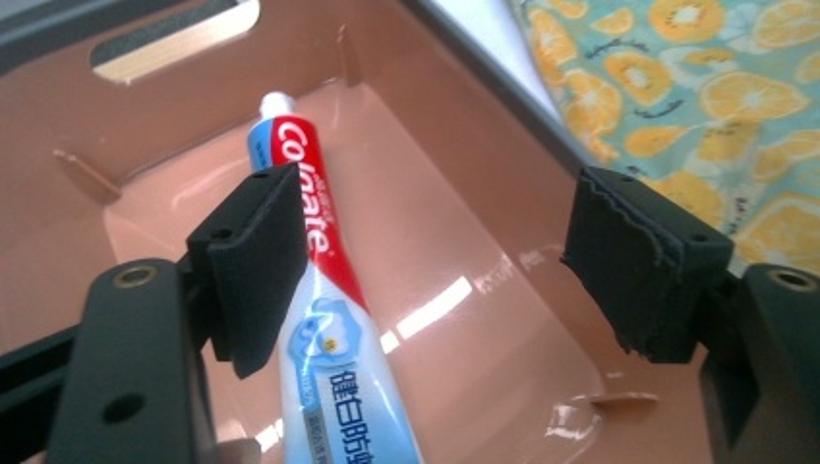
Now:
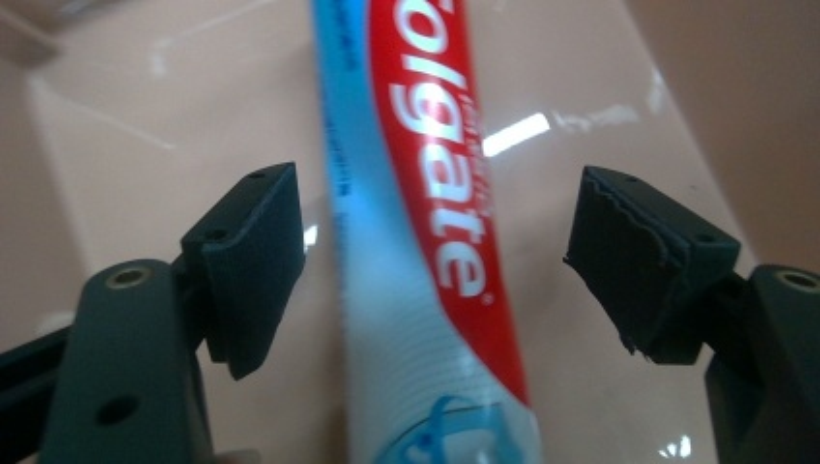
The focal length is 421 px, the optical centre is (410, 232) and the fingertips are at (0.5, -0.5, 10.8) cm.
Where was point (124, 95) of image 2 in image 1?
[155, 214]
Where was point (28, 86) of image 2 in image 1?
[103, 214]
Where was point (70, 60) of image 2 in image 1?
[126, 200]
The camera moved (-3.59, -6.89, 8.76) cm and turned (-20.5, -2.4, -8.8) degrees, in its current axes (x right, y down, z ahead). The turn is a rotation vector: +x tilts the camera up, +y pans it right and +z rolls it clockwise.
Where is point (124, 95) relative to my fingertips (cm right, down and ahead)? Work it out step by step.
Match in image 1: (155, 214)
Lens distortion: small
Corrected for the turn = (155, 214) rotated by (20.5, 2.4, 8.8) degrees = (173, 14)
Shift in y = 14 - 95 = -81 px
Pixels from centre = 14 - 232 = -218 px
Depth = (focal length * move down - pixels from centre * move ahead) / shift = (421 * (-6.89) - (-218) * 8.76) / (-81) = (-2900.69 - (-1909.68)) / (-81) = -991.01 / (-81) = 12.2 cm
Right of the camera = (x - centre x) * depth / focal length = (124 - 410) * 12.2 / 421 = -8.3 cm
Down from the camera = (y - centre y) * depth / focal length = (95 - 232) * 12.2 / 421 = -4.0 cm
Offset = (right, down, depth) - fingertips = (-8.3, -4.0, 12.2) - (0.5, -0.5, 10.8) = (-8.8, -3.5, 1.4) cm
Would closing now pinch that exact spot? no
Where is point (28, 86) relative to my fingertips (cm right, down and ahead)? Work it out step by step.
Match in image 1: (103, 214)
Lens distortion: small
Corrected for the turn = (103, 214) rotated by (20.5, 2.4, 8.8) degrees = (118, 6)
Shift in x = 118 - 28 = 90 px
Pixels from centre = 118 - 410 = -292 px
Depth = (focal length * move right - pixels from centre * move ahead) / shift = (421 * (-3.59) - (-292) * 8.76) / 90 = (-1511.39 - (-2557.92)) / 90 = 1046.53 / 90 = 11.6 cm
Right of the camera = (x - centre x) * depth / focal length = (28 - 410) * 11.6 / 421 = -10.5 cm
Down from the camera = (y - centre y) * depth / focal length = (86 - 232) * 11.6 / 421 = -4.0 cm
Offset = (right, down, depth) - fingertips = (-10.5, -4.0, 11.6) - (0.5, -0.5, 10.8) = (-11.0, -3.5, 0.8) cm
Would closing now pinch that exact spot? no
